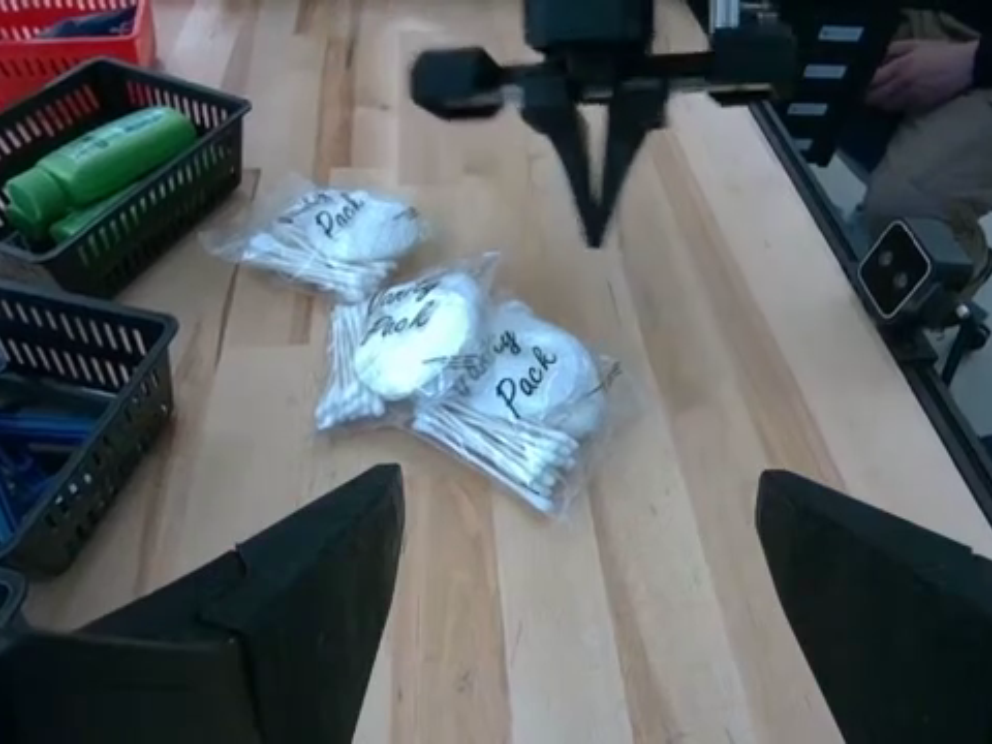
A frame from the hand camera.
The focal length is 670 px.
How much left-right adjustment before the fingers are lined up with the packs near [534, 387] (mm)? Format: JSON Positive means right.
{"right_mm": -5}
